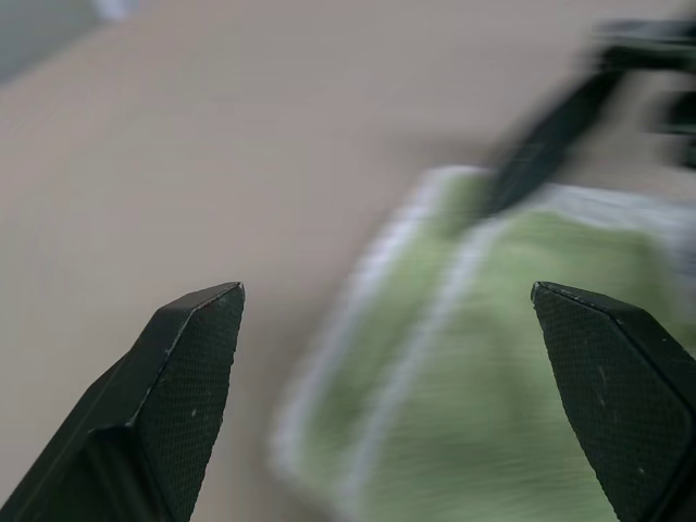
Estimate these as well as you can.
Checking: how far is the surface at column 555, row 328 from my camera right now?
That's 9.4 cm.
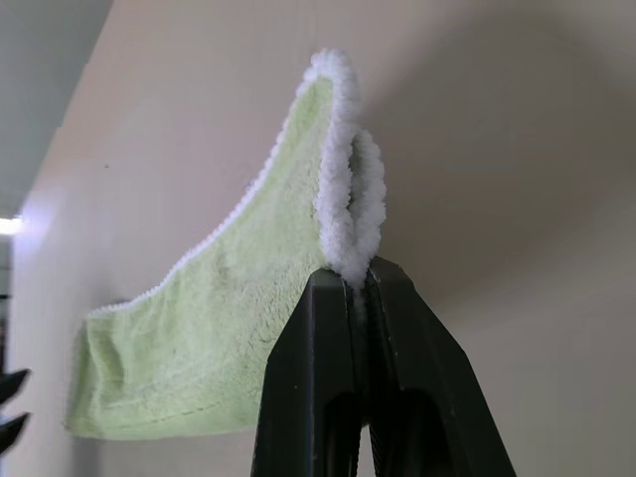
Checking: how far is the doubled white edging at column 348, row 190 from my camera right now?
That's 9.1 cm.
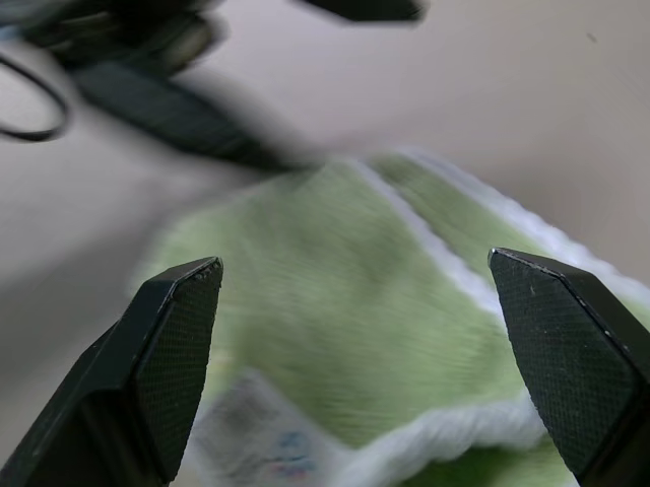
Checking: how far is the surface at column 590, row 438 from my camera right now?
That's 6.6 cm.
